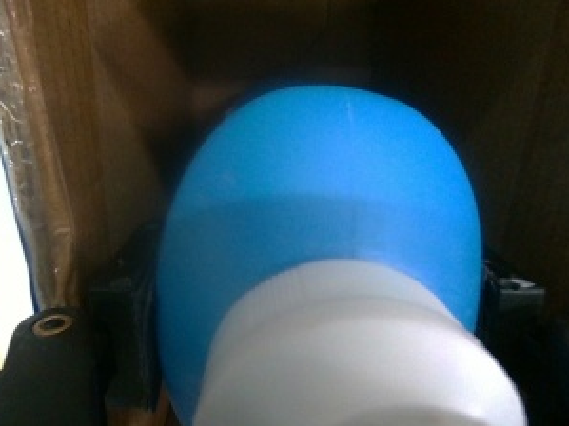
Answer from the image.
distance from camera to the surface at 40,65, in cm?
I'd estimate 5.9 cm.
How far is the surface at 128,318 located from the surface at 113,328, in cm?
I'd say 0.4 cm.
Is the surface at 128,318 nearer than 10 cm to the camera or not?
Yes.
